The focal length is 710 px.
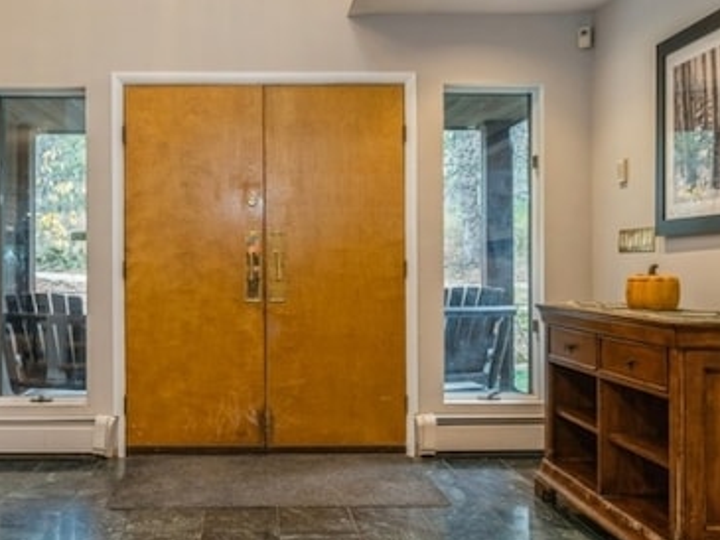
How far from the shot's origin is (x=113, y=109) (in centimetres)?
386

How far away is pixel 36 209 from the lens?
388cm

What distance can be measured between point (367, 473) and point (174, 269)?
5.06ft

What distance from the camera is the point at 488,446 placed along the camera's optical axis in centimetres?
410

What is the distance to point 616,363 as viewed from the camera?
2756 mm

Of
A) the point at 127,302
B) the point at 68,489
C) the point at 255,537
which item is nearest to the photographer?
the point at 255,537

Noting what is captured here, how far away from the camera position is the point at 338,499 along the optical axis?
10.6ft

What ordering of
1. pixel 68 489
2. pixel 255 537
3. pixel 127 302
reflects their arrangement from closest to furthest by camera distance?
pixel 255 537 < pixel 68 489 < pixel 127 302

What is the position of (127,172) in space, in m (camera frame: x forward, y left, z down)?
(3.89, 1.31, -0.55)

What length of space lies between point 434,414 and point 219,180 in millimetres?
1802

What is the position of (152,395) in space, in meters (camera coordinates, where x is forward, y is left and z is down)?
(3.88, 1.17, 0.71)

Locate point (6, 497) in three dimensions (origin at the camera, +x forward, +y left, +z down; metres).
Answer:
(3.06, 1.63, 1.06)

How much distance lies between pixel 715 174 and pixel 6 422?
143 inches

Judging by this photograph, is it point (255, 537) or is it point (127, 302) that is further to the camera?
point (127, 302)

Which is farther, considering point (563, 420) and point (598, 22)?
point (598, 22)

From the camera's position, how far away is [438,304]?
412 cm

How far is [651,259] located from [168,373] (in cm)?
255

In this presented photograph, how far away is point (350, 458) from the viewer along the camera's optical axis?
12.9ft

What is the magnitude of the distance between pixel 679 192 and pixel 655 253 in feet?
1.19

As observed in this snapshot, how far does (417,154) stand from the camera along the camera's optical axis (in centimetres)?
412

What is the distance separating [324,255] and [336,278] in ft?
0.49

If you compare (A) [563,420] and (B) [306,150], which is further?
(B) [306,150]

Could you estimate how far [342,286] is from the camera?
13.3ft
